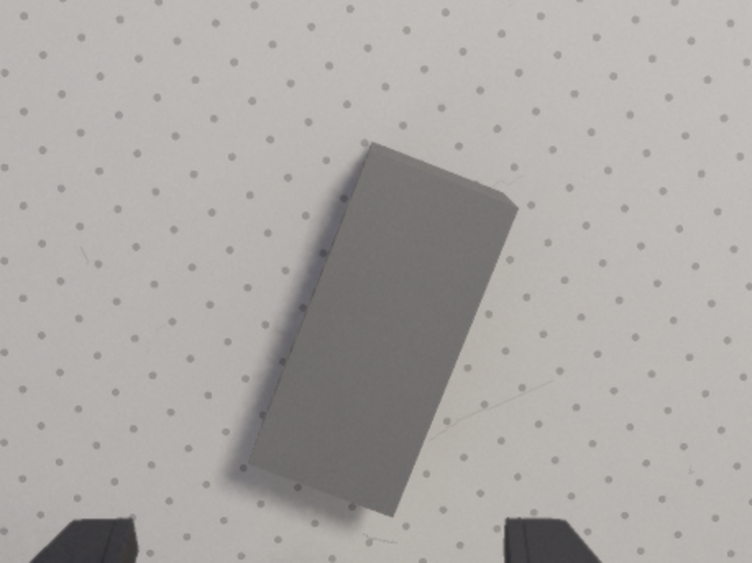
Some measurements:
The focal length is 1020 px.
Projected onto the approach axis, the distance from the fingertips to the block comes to 77 mm.
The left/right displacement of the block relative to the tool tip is 6 mm right.
